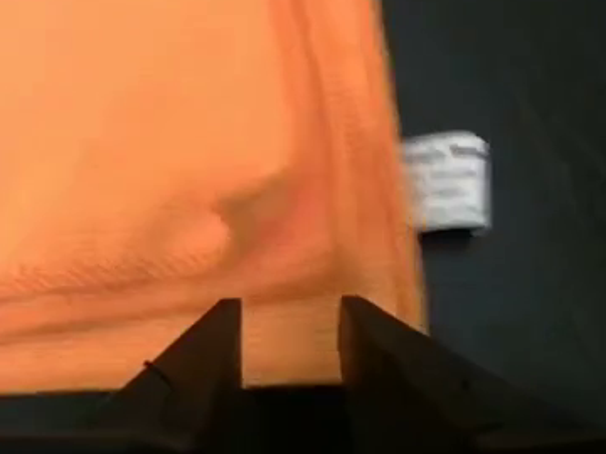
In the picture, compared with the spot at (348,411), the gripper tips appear higher.
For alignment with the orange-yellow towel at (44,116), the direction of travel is left.
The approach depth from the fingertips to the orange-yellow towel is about 2.0 inches.
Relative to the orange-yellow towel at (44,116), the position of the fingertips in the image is lower.
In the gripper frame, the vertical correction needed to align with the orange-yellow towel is 1.3 inches up.
